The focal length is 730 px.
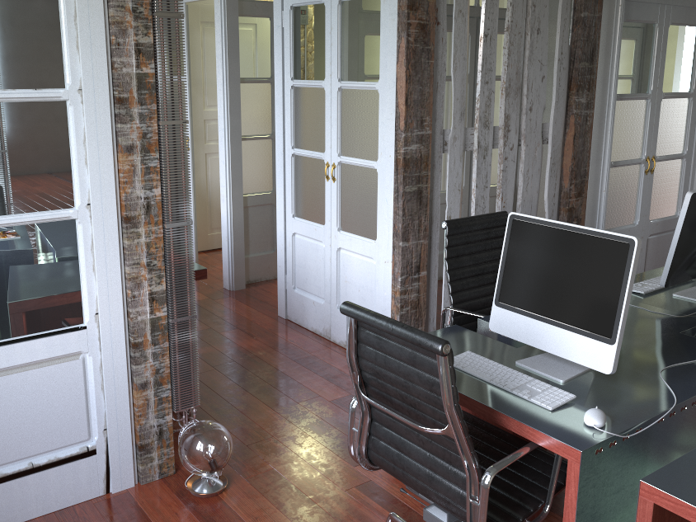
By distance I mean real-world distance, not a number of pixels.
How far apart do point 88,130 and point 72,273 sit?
1.76ft

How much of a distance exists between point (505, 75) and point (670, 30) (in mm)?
1581

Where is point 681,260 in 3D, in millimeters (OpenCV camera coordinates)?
(1377, -4, 3037)

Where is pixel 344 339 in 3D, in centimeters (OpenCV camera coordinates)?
(-2, 48, 453)

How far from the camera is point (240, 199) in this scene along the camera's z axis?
5.53 m

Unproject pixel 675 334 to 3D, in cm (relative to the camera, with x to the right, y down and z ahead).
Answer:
(122, 27, 274)

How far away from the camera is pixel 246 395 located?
388 centimetres

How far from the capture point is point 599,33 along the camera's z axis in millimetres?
4106

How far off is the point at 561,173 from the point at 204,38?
3613 mm

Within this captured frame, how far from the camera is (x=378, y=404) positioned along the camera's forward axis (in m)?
2.11

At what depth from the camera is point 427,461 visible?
7.06ft

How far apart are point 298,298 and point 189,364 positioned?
1876 mm

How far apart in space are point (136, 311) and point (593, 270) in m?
1.71

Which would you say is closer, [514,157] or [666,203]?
[514,157]

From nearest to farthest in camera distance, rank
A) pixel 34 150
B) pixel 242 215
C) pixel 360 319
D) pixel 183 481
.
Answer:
1. pixel 360 319
2. pixel 34 150
3. pixel 183 481
4. pixel 242 215

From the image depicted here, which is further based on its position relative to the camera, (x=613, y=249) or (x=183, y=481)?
(x=183, y=481)

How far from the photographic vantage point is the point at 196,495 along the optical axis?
297 centimetres

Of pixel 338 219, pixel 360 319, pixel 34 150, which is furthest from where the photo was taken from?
pixel 338 219

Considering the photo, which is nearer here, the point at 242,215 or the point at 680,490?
the point at 680,490

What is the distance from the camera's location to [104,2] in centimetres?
256

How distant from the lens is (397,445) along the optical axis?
7.38ft

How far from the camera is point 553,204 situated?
4249 mm

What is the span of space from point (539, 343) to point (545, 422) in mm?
386
